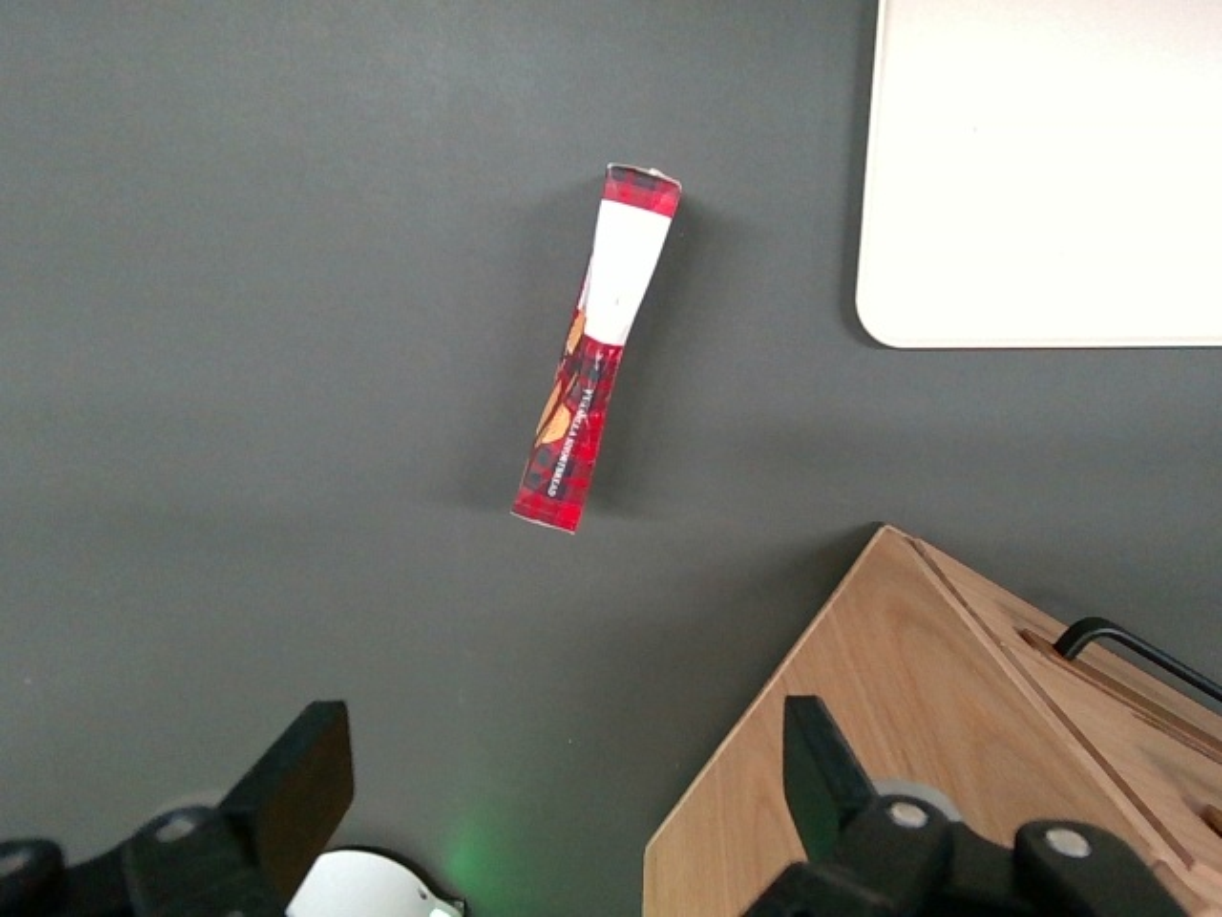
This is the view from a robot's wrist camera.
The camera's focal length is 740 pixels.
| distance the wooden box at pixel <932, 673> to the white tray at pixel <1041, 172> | 321mm |
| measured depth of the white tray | 467mm |
